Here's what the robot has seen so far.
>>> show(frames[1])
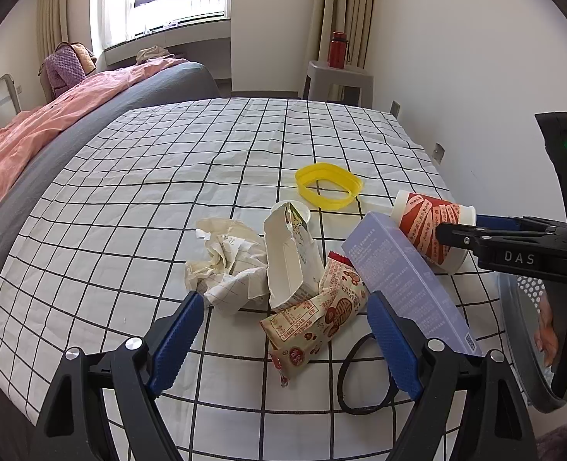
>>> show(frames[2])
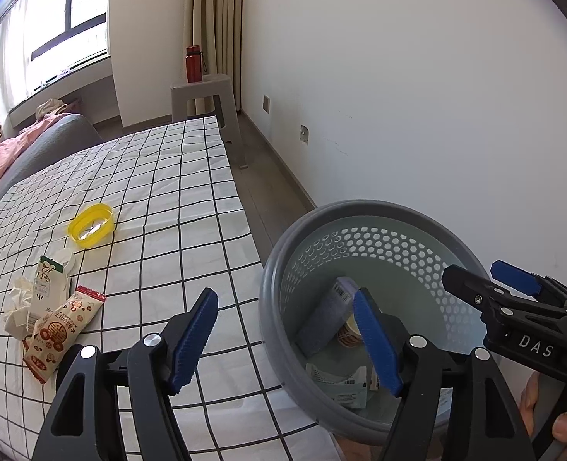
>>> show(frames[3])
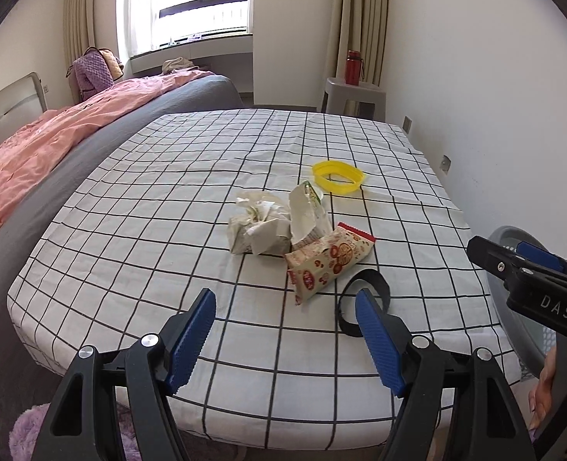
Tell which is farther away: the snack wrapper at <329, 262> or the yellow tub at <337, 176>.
yellow tub
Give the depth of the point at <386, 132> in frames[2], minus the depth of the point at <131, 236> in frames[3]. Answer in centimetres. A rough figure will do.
22
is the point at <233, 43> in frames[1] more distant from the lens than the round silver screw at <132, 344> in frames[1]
Yes.
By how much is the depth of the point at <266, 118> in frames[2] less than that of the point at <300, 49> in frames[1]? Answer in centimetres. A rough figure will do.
25
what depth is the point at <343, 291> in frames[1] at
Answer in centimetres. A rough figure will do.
16
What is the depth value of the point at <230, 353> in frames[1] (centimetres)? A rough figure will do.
15
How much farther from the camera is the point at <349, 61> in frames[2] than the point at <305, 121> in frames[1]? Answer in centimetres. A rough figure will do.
8
